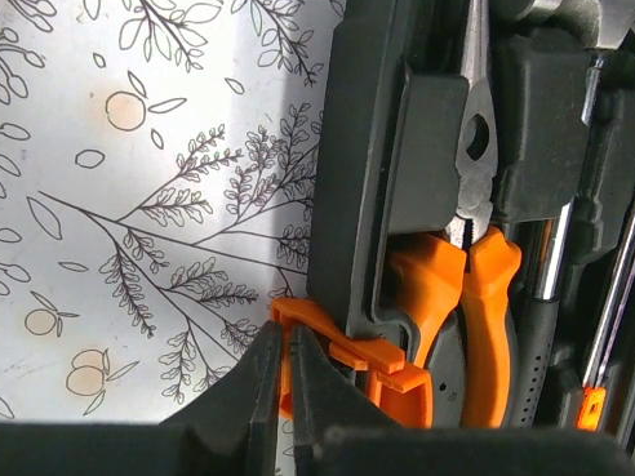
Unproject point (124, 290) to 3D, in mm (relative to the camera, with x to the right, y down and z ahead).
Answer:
(-49, 14, 126)

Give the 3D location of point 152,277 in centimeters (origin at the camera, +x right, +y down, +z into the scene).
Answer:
(-4.3, 1.0, 12.9)

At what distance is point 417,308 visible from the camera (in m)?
0.143

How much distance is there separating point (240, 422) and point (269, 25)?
0.319ft

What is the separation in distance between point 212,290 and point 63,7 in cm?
7.5

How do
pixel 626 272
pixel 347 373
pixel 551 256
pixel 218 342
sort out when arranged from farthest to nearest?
pixel 626 272 > pixel 551 256 > pixel 218 342 > pixel 347 373

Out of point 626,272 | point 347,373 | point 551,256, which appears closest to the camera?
point 347,373

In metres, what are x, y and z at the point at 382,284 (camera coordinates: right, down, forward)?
(0.019, 0.014, 0.145)

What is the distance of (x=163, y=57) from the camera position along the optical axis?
0.386 feet

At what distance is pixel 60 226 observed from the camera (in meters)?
0.115

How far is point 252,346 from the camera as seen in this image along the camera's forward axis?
119 millimetres

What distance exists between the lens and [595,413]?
8.24 inches

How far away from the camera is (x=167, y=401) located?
0.140 metres

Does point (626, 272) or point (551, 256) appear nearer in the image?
point (551, 256)

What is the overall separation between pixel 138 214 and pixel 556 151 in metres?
0.121

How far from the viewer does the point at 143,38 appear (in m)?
0.114

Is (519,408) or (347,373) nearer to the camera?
(347,373)

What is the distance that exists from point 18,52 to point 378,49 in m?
0.076

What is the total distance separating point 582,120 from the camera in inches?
6.13

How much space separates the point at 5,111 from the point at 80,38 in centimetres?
2.2

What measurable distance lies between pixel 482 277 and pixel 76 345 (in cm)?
11.5

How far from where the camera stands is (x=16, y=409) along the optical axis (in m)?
0.119

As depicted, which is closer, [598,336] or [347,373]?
[347,373]
